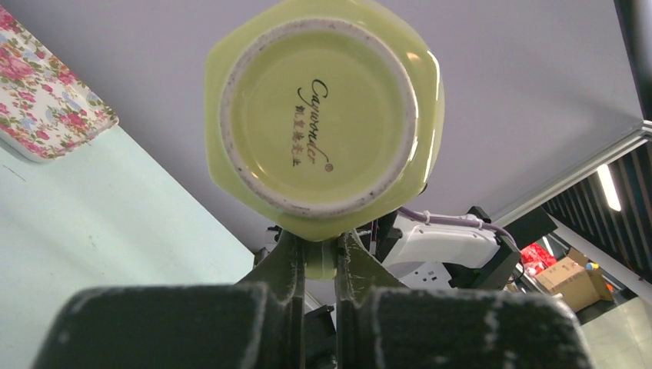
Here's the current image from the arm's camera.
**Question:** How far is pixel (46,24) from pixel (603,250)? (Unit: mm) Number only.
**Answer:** 5281

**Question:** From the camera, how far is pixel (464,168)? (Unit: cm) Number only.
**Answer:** 80.4

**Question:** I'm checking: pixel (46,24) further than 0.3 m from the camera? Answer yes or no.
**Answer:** Yes

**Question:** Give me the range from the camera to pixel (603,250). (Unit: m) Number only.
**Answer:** 4.005

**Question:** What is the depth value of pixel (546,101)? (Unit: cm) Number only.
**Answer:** 75.5

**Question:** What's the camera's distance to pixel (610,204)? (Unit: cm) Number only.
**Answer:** 352.0

